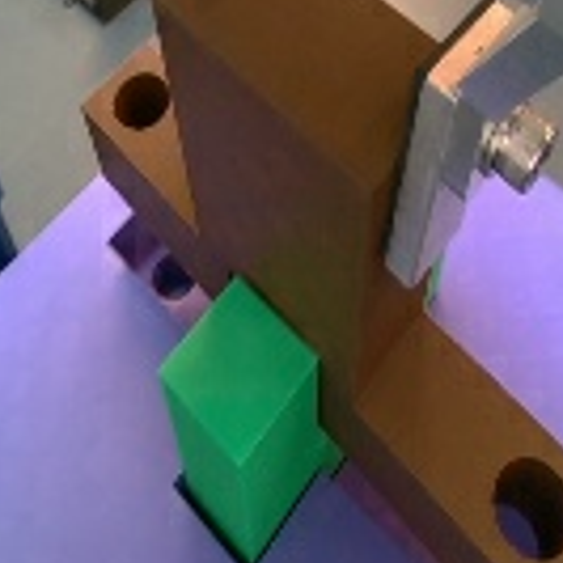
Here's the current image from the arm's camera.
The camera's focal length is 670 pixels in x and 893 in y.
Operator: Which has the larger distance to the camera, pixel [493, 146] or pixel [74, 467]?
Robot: pixel [74, 467]
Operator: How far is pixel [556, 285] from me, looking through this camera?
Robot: around 246 mm
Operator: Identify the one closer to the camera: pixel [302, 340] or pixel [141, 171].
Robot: pixel [302, 340]
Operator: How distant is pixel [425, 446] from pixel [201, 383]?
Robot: around 61 mm
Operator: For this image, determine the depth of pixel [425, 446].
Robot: around 179 mm
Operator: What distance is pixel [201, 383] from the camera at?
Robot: around 167 mm
